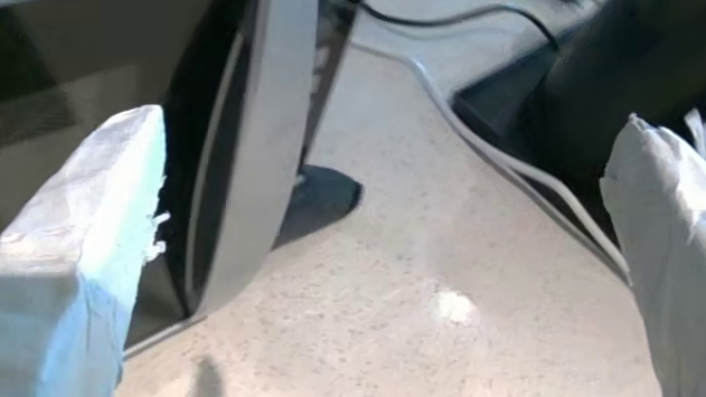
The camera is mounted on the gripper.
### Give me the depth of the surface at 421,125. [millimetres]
about 594 millimetres

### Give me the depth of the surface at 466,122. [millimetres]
about 607 millimetres

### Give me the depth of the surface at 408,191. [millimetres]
about 545 millimetres

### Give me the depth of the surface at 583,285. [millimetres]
about 537 millimetres

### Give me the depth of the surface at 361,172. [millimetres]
about 547 millimetres

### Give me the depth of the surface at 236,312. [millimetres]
about 448 millimetres

